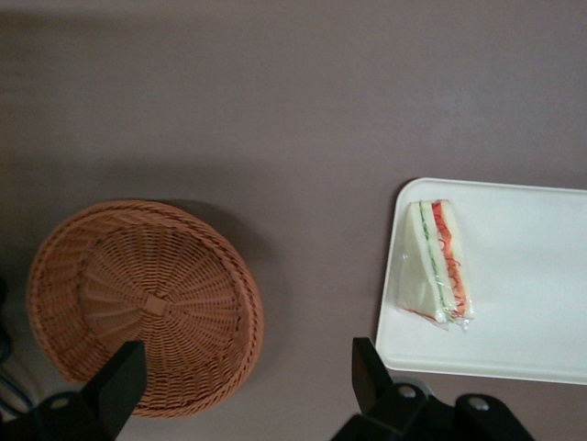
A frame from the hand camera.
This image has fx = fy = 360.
the cream tray at (532,286) camera range: 46.2 centimetres.
distant one of the sandwich at (433,262), the reddish-brown round basket at (148,303): The reddish-brown round basket.
camera-to-spot at (393,211) distance: 44.8 centimetres.
the spot at (292,225) range from camera: 45.7 centimetres.
